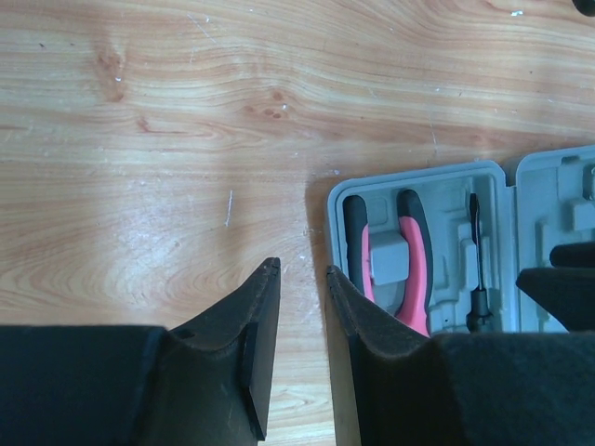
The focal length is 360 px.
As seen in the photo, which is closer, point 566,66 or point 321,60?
point 321,60

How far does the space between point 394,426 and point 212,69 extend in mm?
206

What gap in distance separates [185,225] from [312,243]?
7.9 cm

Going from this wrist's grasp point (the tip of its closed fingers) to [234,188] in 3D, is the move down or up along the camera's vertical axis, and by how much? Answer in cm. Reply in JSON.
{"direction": "up", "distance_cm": 4.1}

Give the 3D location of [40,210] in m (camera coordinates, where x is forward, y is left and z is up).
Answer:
(0.194, 0.142, 0.009)

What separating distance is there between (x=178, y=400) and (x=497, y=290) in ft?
0.824

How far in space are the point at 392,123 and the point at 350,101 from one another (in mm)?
32

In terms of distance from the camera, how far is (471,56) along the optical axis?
24.4 centimetres

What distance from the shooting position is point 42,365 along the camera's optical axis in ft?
0.105

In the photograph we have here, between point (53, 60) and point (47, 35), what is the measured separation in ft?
0.040

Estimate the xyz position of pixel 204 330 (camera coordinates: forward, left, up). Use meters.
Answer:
(0.077, 0.021, -0.022)

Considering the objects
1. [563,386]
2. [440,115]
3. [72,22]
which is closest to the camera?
[563,386]

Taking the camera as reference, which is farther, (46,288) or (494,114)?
(494,114)

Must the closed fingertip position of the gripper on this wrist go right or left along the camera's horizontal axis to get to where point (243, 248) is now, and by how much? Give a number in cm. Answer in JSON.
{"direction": "left", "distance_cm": 3.6}

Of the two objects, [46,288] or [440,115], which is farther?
[440,115]

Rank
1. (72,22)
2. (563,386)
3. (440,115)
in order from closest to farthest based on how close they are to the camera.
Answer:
(563,386) < (72,22) < (440,115)

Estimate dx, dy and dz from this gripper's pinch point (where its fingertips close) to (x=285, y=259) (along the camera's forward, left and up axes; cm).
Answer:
(8.1, 1.0, -0.3)

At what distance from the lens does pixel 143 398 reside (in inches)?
1.32

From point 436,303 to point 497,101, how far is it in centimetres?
14.8

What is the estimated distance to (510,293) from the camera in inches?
9.71

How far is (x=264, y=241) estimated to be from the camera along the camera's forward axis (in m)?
0.226

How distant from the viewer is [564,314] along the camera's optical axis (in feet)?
0.580

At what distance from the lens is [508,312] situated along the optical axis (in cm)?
24.7

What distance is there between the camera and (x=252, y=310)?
0.302ft

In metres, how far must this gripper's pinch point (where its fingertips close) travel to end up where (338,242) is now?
0.067

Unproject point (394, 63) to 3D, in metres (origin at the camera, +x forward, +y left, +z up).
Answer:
(0.231, -0.059, 0.104)

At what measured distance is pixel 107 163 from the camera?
199 mm
